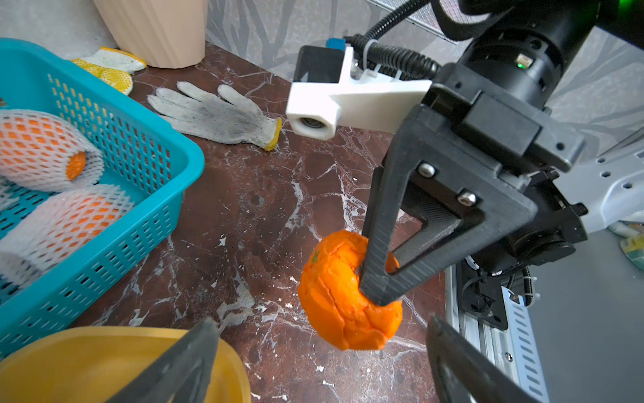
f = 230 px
Operator: To measure how far the white glove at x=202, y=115 is from the gripper, holding the tape's zero end at the gripper, which way would the tape run as seen from the camera, left or right?
[A] left
[B] right
Robot: [A] left
Operator: Suppose the white glove were carried across to the other side of the gripper. Would the gripper then be to the left of it, as the camera sees it?
[A] yes
[B] no
Robot: [A] yes
